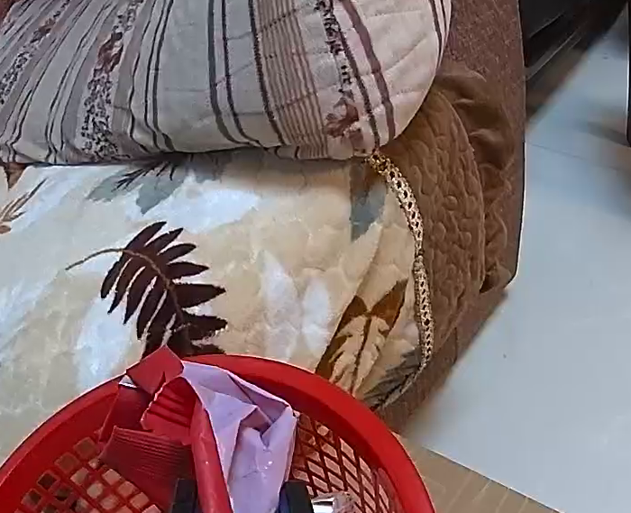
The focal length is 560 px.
closest between the spot at (395, 86) and the spot at (611, 137): The spot at (395, 86).
distance camera to the spot at (118, 4): 51 centimetres.
farthest of the spot at (617, 213) and the spot at (39, 276): The spot at (617, 213).
front-most of the spot at (286, 274), the spot at (424, 247): The spot at (286, 274).
measured distance the spot at (611, 137) to the spot at (395, 86): 95 centimetres.
